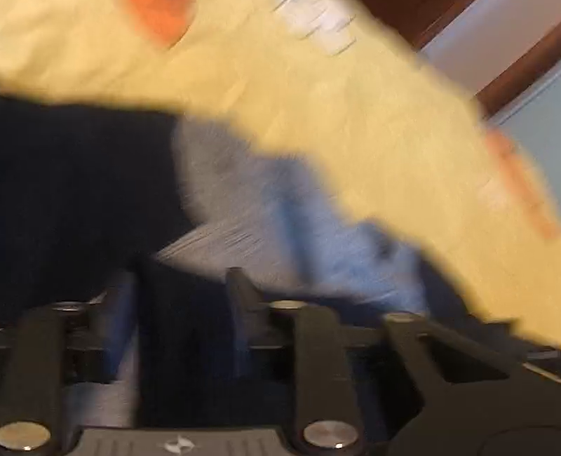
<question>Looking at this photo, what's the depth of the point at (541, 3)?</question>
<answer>Estimated at 203.1 centimetres.</answer>
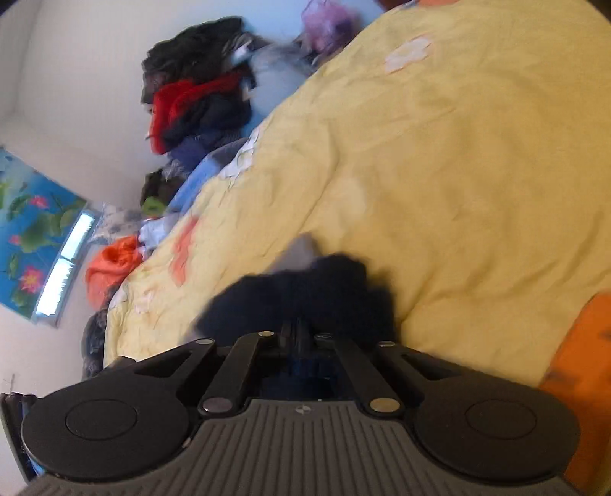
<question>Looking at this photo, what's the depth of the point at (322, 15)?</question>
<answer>Estimated at 114.9 centimetres.</answer>
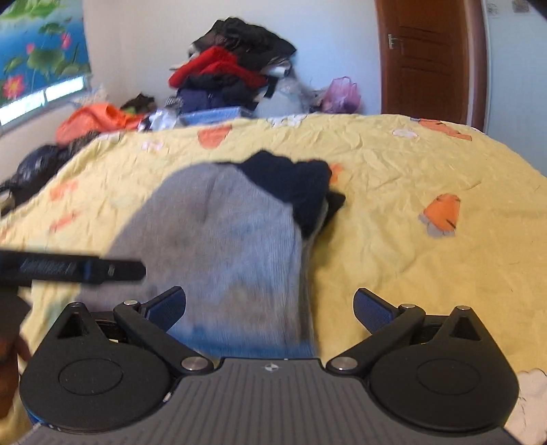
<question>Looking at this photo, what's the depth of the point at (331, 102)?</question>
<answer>Estimated at 170.9 centimetres.</answer>
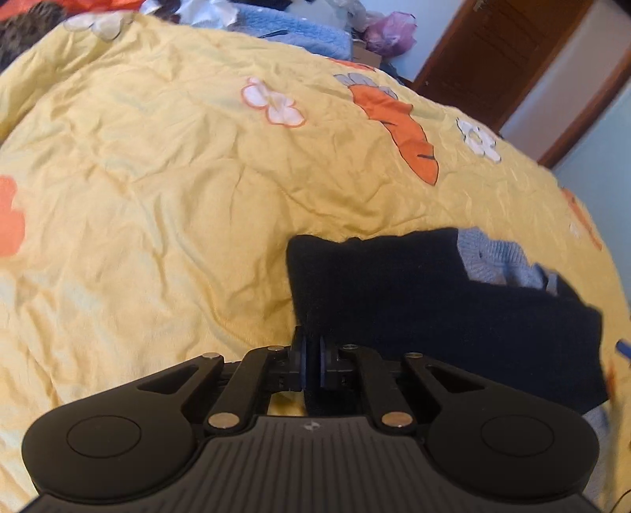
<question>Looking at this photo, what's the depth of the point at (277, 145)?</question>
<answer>Estimated at 20.9 centimetres.</answer>
